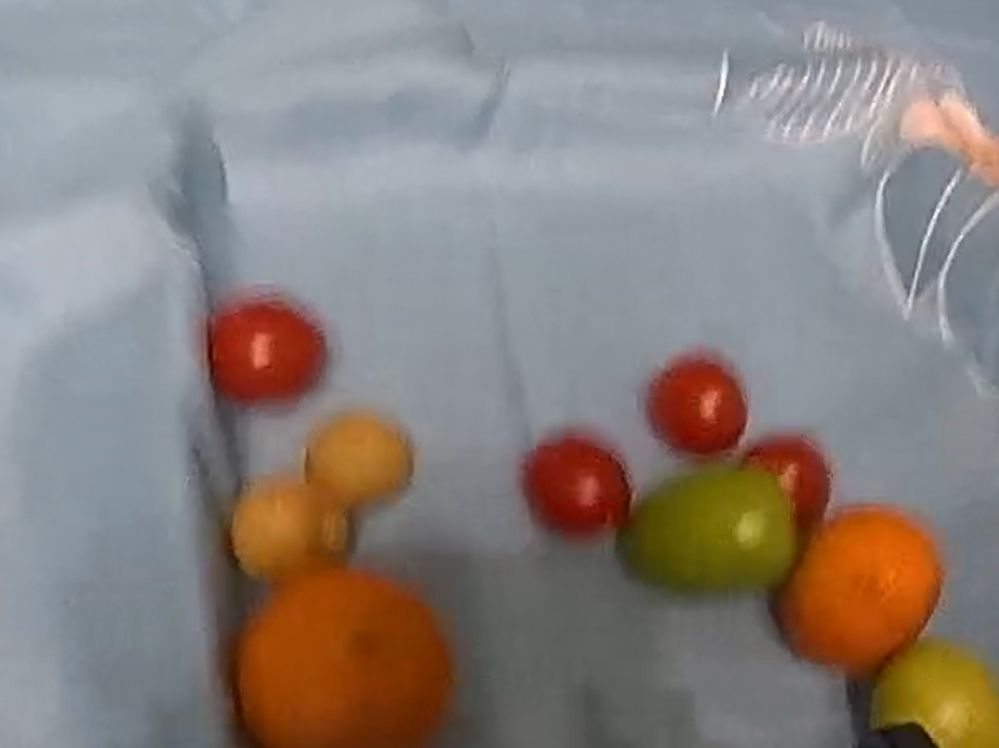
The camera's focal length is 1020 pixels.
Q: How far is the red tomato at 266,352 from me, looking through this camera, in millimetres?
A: 256 millimetres
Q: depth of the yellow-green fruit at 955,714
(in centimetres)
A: 20 centimetres
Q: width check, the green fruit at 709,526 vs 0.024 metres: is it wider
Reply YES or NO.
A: YES
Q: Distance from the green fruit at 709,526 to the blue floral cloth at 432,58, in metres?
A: 0.19 metres
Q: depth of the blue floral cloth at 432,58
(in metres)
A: 0.33 metres
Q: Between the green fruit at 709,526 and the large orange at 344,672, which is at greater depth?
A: The green fruit
